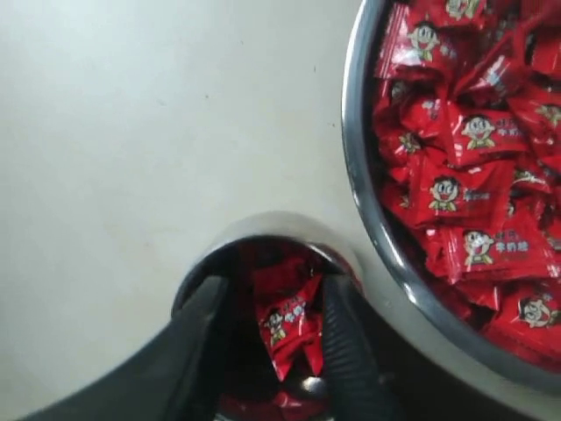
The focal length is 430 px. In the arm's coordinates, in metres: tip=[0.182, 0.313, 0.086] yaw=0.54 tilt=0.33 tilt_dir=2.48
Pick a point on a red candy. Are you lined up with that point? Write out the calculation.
Red candy: pixel (285, 320)
Spot straight below the gripper: (294, 258)
Offset right in the picture ~ -0.003 m
Offset up in the picture ~ -0.026 m
Picture right, in the arm's axes = (cos(yaw), sin(yaw)) = (cos(0.54), sin(0.54)) = (0.858, 0.514)
Picture up, in the arm's axes = (-sin(yaw), cos(yaw)) = (-0.514, 0.858)
Move = offset right * picture right + offset up * picture up = -0.003 * (0.858, 0.514) + (-0.026) * (-0.514, 0.858) = (0.011, -0.024) m
Target = tip + move = (0.182, 0.313) + (0.011, -0.024) = (0.193, 0.289) m
Distance to move = sqrt(0.011**2 + (-0.024)**2) = 0.026 m
Lined up (within 0.02 m)? 0.026 >= 0.02, so no
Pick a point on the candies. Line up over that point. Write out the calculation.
Candies: pixel (465, 175)
Spot straight below the gripper: (294, 258)
Offset right in the picture ~ 0.070 m
Offset up in the picture ~ 0.036 m
Picture right, in the arm's axes = (cos(yaw), sin(yaw)) = (cos(0.54), sin(0.54)) = (0.858, 0.514)
Picture up, in the arm's axes = (-sin(yaw), cos(yaw)) = (-0.514, 0.858)
Move = offset right * picture right + offset up * picture up = 0.070 * (0.858, 0.514) + 0.036 * (-0.514, 0.858) = (0.042, 0.067) m
Target = tip + move = (0.182, 0.313) + (0.042, 0.067) = (0.224, 0.380) m
Distance to move = sqrt(0.042**2 + 0.067**2) = 0.079 m
Lined up already (within 0.02 m)? 0.079 >= 0.02, so no
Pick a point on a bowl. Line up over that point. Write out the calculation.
Bowl: pixel (355, 132)
Spot straight below the gripper: (294, 258)
Offset right in the picture ~ 0.024 m
Offset up in the picture ~ 0.053 m
Picture right, in the arm's axes = (cos(yaw), sin(yaw)) = (cos(0.54), sin(0.54)) = (0.858, 0.514)
Picture up, in the arm's axes = (-sin(yaw), cos(yaw)) = (-0.514, 0.858)
Move = offset right * picture right + offset up * picture up = 0.024 * (0.858, 0.514) + 0.053 * (-0.514, 0.858) = (-0.007, 0.058) m
Target = tip + move = (0.182, 0.313) + (-0.007, 0.058) = (0.175, 0.371) m
Distance to move = sqrt((-0.007)**2 + 0.058**2) = 0.058 m
Lined up already (within 0.02 m)? 0.058 >= 0.02, so no
